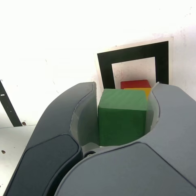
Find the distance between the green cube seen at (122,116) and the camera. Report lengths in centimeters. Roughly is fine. 11
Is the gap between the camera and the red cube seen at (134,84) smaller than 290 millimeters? yes
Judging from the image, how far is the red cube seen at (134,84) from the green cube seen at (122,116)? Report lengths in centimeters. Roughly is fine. 13
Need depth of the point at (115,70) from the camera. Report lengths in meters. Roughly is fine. 0.24
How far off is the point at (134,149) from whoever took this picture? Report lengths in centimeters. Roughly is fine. 6
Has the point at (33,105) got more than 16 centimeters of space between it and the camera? yes
